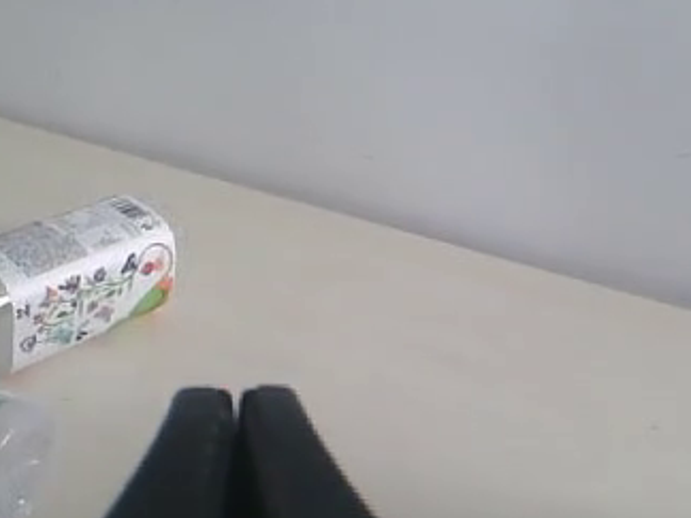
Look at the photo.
- What's the depth of pixel x=549, y=369 in this frame?
- 65 centimetres.
- At what distance from the camera does pixel x=559, y=58 appear?
- 68 centimetres.
- Is it pixel x=451, y=278 or pixel x=86, y=457 that's farther from the camera?
- Pixel x=451, y=278.
- distance camera pixel x=355, y=212
- 77 centimetres.
